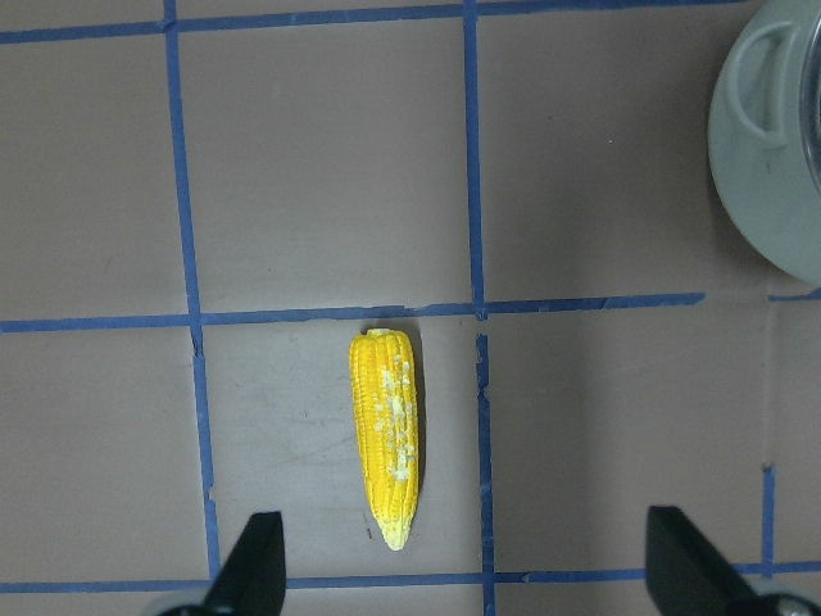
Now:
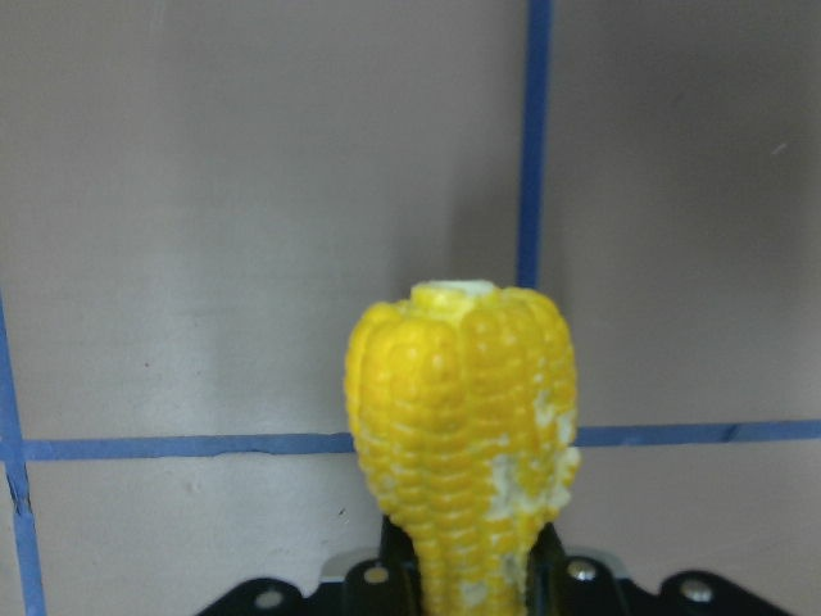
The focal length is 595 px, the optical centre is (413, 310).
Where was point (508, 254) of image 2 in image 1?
[464, 202]
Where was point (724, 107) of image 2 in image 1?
[578, 117]
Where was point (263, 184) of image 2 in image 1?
[331, 168]
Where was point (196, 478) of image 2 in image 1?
[295, 334]
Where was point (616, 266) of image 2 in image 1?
[525, 207]
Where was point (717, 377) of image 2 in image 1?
[589, 270]
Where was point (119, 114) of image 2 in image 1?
[258, 135]
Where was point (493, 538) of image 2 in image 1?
moved
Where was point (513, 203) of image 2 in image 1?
[465, 173]
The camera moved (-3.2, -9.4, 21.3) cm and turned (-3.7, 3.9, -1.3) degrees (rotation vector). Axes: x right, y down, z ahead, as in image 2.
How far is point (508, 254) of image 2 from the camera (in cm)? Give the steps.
Match in image 1: (464, 202)
Lens distortion: small
Corrected for the turn = (464, 202) rotated by (3.7, -3.9, 1.3) degrees = (427, 163)
Disparity in y = 163 - 254 = -91 px
Pixels from centre = 163 - 310 = -147 px
Depth = (focal length * move down - pixels from centre * move ahead) / disparity = (595 * (-9.4) - (-147) * 21.3) / (-91) = (-5593 - (-3131.1)) / (-91) = -2461.9 / (-91) = 27.1 cm
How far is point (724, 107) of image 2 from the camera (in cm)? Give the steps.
Match in image 1: (578, 117)
Lens distortion: small
Corrected for the turn = (578, 117) rotated by (3.7, -3.9, 1.3) degrees = (543, 81)
Disparity in x = 543 - 724 = -181 px
Pixels from centre = 543 - 413 = 130 px
Depth = (focal length * move right - pixels from centre * move ahead) / disparity = (595 * (-3.2) - 130 * 21.3) / (-181) = (-1904 - 2769) / (-181) = -4673 / (-181) = 25.8 cm
